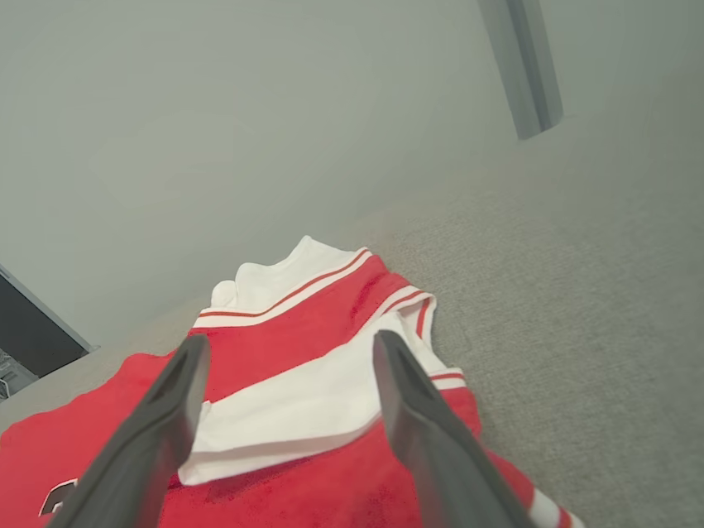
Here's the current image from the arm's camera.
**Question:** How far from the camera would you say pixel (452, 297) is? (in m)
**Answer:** 0.235 meters.

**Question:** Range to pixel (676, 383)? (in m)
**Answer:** 0.151 meters.

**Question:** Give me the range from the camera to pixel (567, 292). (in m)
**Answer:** 0.204 meters.

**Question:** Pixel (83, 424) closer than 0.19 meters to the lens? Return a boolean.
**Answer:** False

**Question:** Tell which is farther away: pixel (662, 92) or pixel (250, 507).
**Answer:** Pixel (662, 92).

